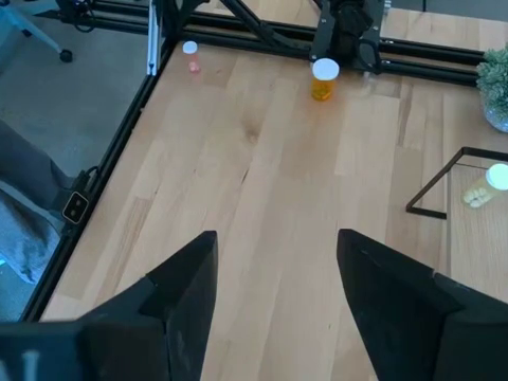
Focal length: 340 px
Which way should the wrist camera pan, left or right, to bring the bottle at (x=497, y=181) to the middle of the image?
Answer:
right
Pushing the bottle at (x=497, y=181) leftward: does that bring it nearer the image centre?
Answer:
yes
